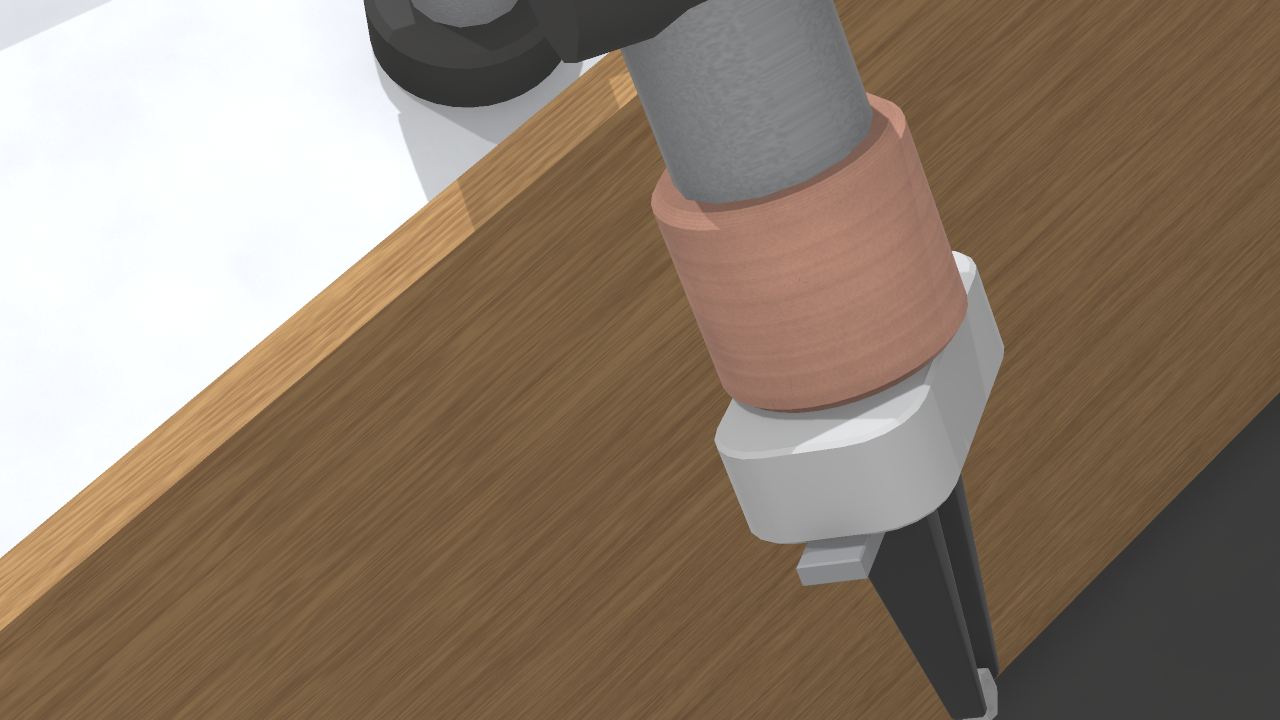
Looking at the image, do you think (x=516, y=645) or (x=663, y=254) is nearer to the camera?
(x=663, y=254)

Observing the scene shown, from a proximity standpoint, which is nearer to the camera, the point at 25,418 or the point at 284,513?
the point at 284,513

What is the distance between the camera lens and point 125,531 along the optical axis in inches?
35.80

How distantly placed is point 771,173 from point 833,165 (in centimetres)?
1.5

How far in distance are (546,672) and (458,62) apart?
32.0cm

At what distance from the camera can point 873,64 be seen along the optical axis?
113.3cm

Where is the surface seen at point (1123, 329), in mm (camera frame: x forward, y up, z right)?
(1691, 18, 291)

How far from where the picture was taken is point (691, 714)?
4.995 feet

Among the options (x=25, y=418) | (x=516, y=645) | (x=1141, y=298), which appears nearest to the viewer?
(x=25, y=418)

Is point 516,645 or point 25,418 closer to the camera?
point 25,418

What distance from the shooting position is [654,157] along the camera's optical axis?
3.386 feet

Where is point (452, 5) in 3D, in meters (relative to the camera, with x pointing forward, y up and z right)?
(1.119, 0.141, -0.075)

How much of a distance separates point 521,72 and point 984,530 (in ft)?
2.294

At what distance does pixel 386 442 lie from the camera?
1015 millimetres

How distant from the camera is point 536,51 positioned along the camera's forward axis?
113.4cm

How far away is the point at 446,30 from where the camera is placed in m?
1.130

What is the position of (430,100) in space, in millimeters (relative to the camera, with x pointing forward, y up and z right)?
(1149, 106, -86)

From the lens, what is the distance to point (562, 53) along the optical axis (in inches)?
25.13

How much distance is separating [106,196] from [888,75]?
1.057 feet

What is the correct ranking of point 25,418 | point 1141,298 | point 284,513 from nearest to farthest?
point 284,513, point 25,418, point 1141,298

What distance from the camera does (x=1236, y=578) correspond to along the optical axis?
208.3 centimetres

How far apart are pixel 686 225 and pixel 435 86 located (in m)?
0.505

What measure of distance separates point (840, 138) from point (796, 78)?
1.9 cm
